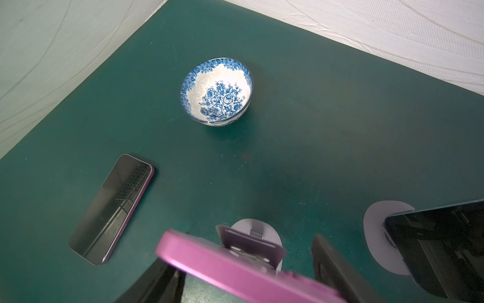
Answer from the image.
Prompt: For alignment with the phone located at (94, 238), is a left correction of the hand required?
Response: yes

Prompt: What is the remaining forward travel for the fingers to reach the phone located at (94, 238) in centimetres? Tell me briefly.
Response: Approximately 11.1 centimetres.

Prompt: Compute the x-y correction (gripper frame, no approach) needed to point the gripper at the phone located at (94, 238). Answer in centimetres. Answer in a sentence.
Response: It's 23.4 centimetres left and 14.4 centimetres down.

